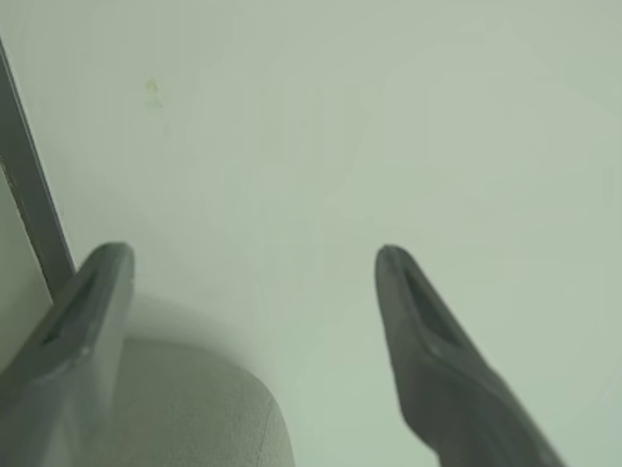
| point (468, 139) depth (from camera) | 59.4 cm |
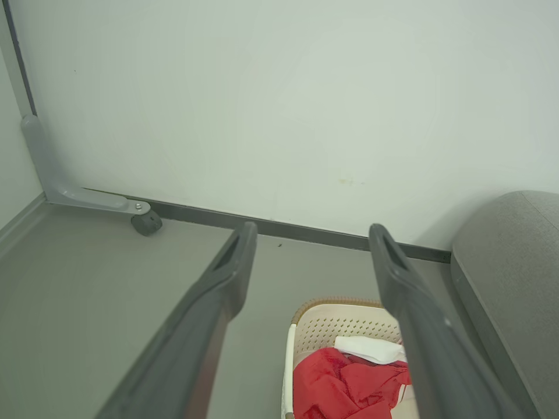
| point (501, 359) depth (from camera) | 48.7 cm |
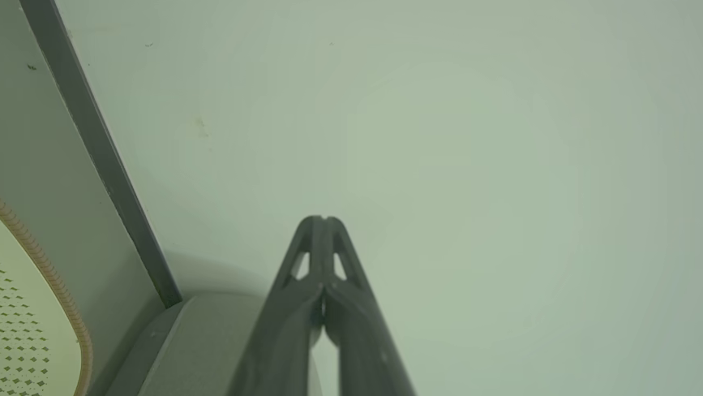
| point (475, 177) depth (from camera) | 60.9 cm |
